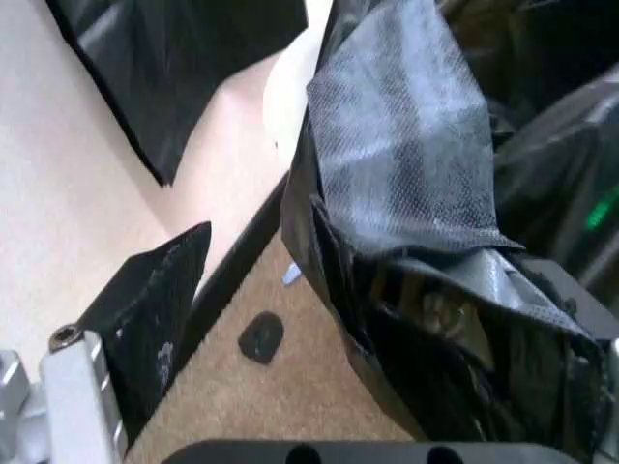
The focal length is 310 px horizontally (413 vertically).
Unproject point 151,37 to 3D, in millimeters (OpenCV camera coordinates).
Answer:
(-148, -141, 294)

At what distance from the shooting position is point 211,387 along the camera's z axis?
1.391 ft

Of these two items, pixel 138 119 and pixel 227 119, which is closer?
pixel 138 119

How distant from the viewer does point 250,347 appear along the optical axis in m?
0.440

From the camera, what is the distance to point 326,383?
39.3 centimetres

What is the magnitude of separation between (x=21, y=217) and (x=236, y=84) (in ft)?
0.858

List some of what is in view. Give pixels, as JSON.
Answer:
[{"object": "bag", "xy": [417, 194]}]

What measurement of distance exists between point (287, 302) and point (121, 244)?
0.745ft

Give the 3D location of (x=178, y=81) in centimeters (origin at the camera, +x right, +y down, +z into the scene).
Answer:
(-13.6, -12.2, 32.9)

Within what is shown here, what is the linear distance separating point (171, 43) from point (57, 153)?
13.1 centimetres

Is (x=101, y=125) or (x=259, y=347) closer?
(x=101, y=125)

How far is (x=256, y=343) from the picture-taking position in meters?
0.441

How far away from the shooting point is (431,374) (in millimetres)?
97

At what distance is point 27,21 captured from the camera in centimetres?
25.1

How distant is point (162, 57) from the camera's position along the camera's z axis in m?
0.307

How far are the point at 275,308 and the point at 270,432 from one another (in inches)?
5.24

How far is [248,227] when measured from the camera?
0.499m

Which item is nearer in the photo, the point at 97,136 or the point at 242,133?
the point at 97,136
